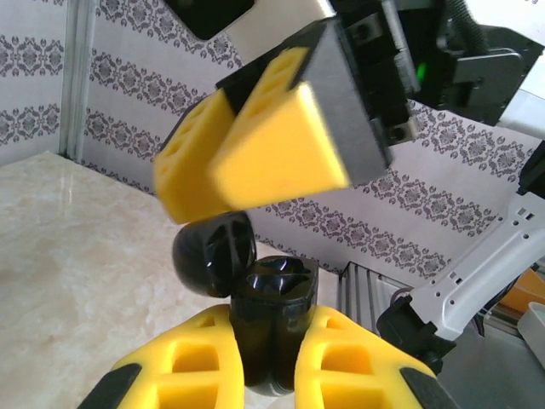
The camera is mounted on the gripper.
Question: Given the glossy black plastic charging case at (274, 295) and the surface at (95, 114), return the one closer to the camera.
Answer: the glossy black plastic charging case at (274, 295)

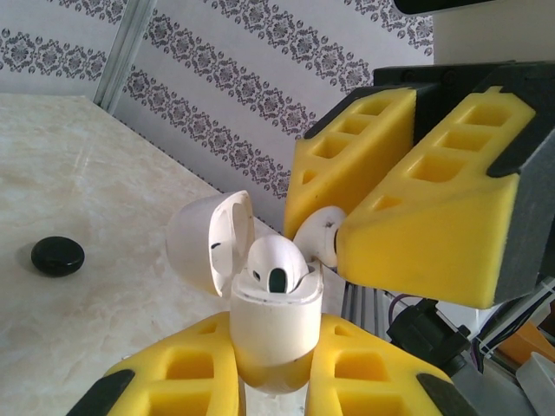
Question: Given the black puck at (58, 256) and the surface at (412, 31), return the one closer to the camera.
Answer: the black puck at (58, 256)

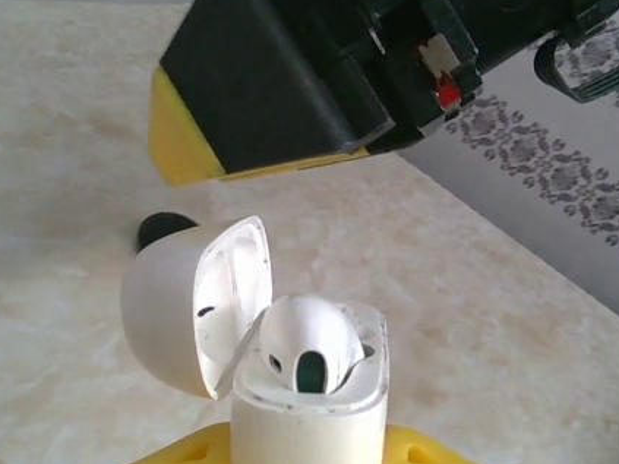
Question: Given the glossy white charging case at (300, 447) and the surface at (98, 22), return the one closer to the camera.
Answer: the glossy white charging case at (300, 447)

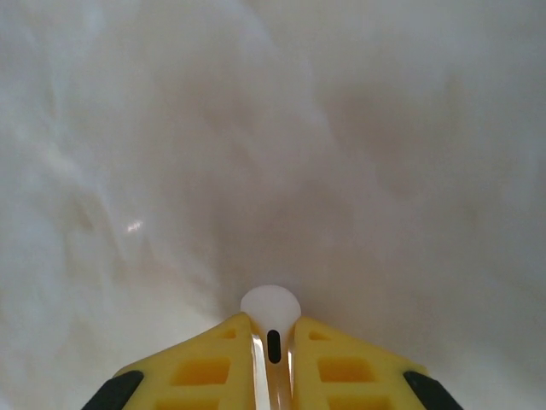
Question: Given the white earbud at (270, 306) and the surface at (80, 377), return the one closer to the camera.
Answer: the white earbud at (270, 306)

